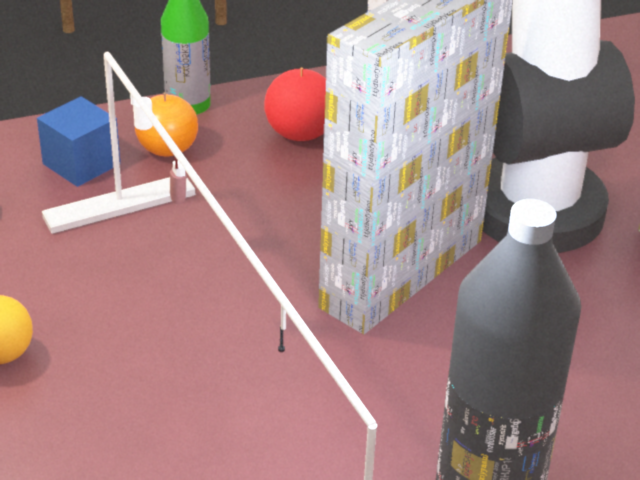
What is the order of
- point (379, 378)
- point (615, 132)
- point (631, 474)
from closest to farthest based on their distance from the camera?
1. point (631, 474)
2. point (379, 378)
3. point (615, 132)

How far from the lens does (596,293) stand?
130.6 cm

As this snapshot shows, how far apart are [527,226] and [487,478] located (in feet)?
0.73

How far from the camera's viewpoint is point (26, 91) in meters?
3.04

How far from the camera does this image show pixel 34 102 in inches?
118.37

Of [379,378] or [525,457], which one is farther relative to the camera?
[379,378]

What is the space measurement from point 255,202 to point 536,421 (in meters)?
0.53

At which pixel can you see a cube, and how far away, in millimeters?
(77, 141), 1390 millimeters

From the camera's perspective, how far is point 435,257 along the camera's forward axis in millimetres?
1298

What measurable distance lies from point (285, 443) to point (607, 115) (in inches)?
17.81

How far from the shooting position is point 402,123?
44.53 inches

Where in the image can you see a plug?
(178,184)

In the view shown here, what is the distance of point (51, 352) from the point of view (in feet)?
4.00

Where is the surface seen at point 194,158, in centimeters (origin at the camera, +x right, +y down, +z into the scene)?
(-14.1, -9.1, 146.9)

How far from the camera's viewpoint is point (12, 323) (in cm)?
117.5

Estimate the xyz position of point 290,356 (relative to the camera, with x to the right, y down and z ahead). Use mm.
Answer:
(-28, 109, 1224)

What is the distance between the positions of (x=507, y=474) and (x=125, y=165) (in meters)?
0.64

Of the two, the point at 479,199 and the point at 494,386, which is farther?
the point at 479,199

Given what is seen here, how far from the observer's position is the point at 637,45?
5.549 ft
